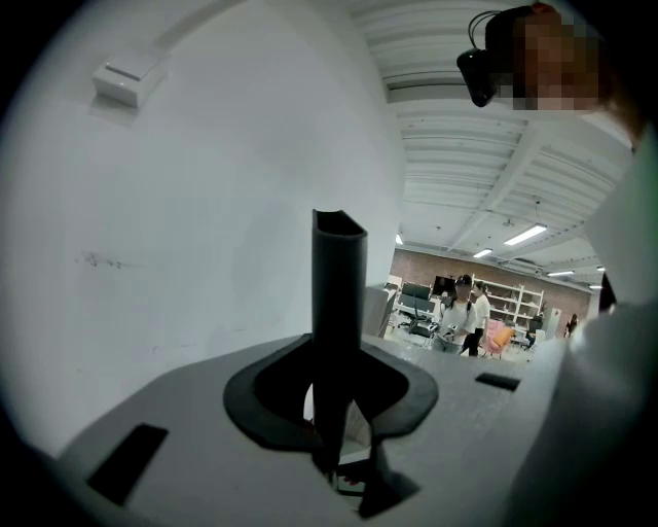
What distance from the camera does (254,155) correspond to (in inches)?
10.55

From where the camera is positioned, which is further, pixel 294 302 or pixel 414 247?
pixel 414 247

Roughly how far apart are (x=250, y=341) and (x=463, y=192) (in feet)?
10.422

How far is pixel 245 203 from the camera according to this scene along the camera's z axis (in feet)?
0.926

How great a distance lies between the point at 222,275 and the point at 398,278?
6344 mm

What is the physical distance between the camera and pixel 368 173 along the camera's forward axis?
2.494 ft

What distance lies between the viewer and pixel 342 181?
56.6cm

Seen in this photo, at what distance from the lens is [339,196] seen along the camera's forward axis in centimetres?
57.0

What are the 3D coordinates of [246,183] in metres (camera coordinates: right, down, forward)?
(-0.167, -0.159, 0.273)

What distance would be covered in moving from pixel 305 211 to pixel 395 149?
4.466ft

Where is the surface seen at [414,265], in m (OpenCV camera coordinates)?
(3.601, 0.126, 6.014)

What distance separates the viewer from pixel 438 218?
321.9 centimetres

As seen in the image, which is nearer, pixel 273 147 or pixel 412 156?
pixel 273 147

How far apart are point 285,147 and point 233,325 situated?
44.0 cm

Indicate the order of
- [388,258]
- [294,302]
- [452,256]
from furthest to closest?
[452,256], [388,258], [294,302]

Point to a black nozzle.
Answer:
(336, 300)

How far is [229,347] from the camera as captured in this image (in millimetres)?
301

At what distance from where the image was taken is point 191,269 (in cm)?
22.0
